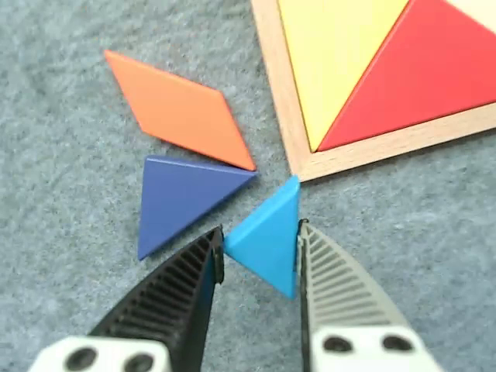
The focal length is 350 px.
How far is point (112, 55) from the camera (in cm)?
13.6
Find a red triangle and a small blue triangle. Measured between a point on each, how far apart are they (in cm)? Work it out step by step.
Red triangle: pixel (431, 71), depth ≈ 13.4 cm
Small blue triangle: pixel (181, 190), depth ≈ 14.8 cm
Difference across the image ≈ 10.8 cm
Depth difference = 14.8 - 13.4 = 1.4 cm
Straight-line distance = √(difference across the image² + depth difference²) = √(10.8² + 1.4²) = 10.9 cm
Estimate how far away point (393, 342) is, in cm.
7.5
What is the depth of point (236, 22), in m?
0.14
